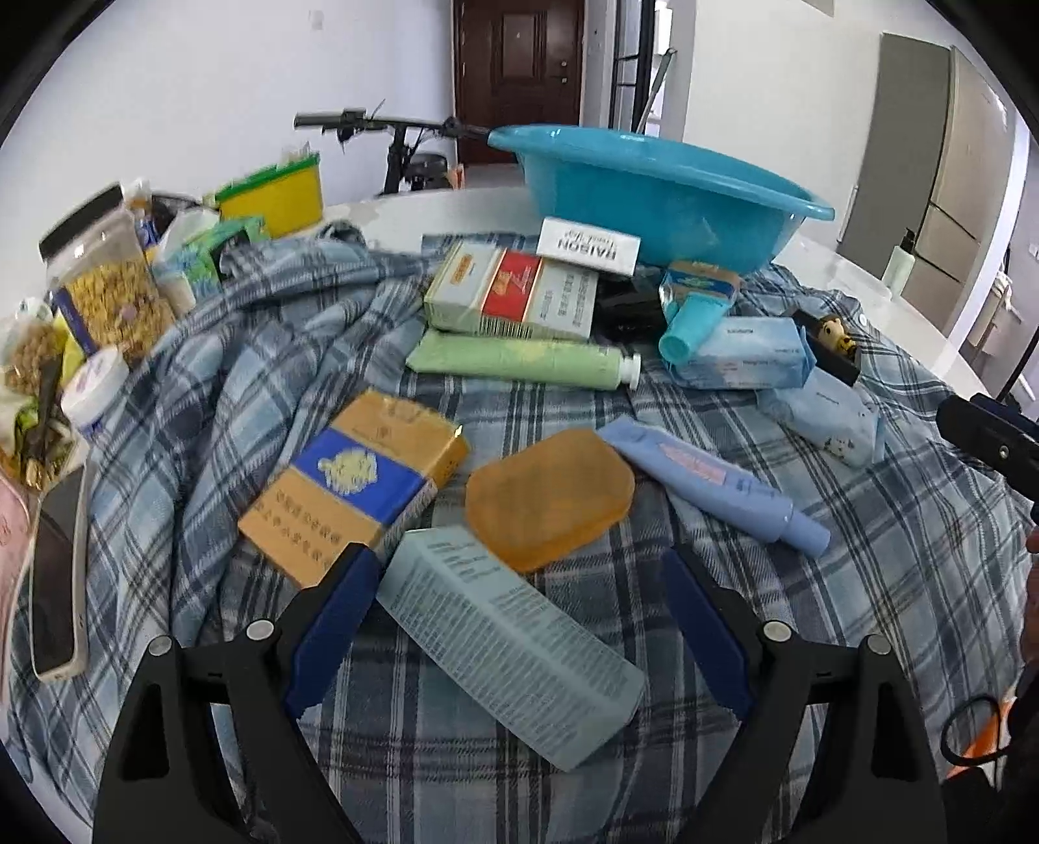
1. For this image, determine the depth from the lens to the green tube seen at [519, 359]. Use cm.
About 19 cm.
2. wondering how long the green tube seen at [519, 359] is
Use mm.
About 118 mm.
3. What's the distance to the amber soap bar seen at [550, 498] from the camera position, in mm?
About 140 mm.
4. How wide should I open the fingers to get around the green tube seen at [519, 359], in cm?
About 2 cm.
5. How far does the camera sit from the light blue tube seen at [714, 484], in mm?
About 144 mm.
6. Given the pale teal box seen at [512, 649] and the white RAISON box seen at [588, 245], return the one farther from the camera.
The white RAISON box.
